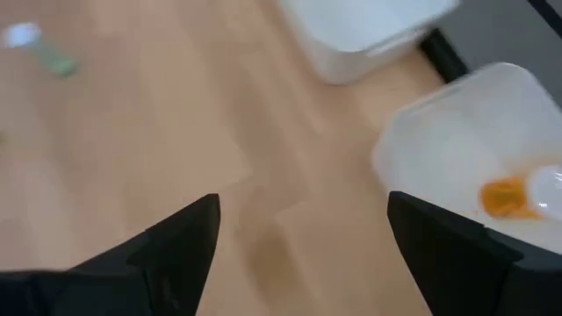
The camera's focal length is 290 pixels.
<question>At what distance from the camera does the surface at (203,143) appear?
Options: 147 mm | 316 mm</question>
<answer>316 mm</answer>
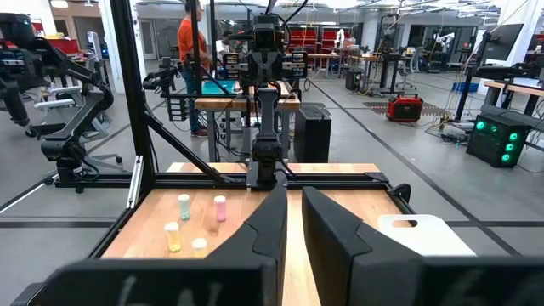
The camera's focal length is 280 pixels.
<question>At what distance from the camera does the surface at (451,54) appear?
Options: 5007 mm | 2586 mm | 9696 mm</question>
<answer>5007 mm</answer>
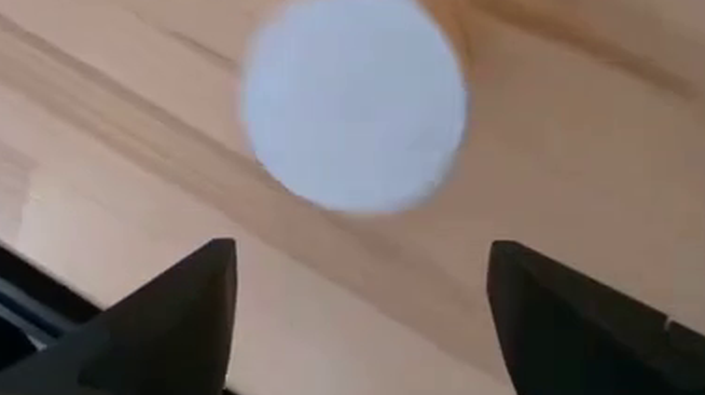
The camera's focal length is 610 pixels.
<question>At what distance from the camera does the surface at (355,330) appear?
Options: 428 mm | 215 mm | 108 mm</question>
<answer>215 mm</answer>
